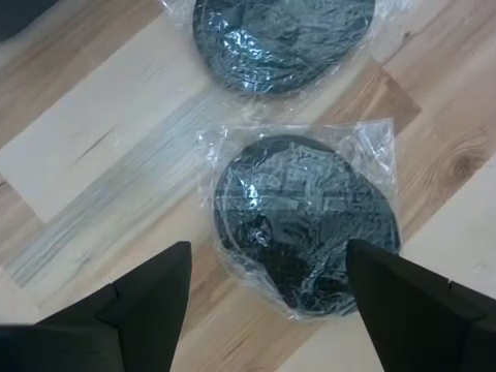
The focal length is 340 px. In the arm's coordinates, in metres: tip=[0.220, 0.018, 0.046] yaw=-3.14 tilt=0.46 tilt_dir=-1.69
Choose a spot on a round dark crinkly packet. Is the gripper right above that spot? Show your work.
Round dark crinkly packet: at (302, 221)
Spot straight below the gripper: (257, 240)
Error right in the picture ≈ 0.023 m
Error up in the picture ≈ 0.009 m
Picture right, in the arm's axes = (cos(yaw), sin(yaw)) = (cos(-3.14), sin(-3.14)) = (-1.000, -0.002)
Picture up, in the arm's axes = (-sin(yaw), cos(yaw)) = (0.002, -1.000)
Move = error right × picture right + error up × picture up = 0.023 × (-1.000, -0.002) + 0.009 × (0.002, -1.000) = (-0.023, -0.009) m
Goal = tip + move = (0.220, 0.018) + (-0.023, -0.009) = (0.197, 0.009) m
Length of the move = √((-0.023)² + (-0.009)²) = 0.025 m
Lined up (within 0.02 m)? 0.025 ≥ 0.02, so no
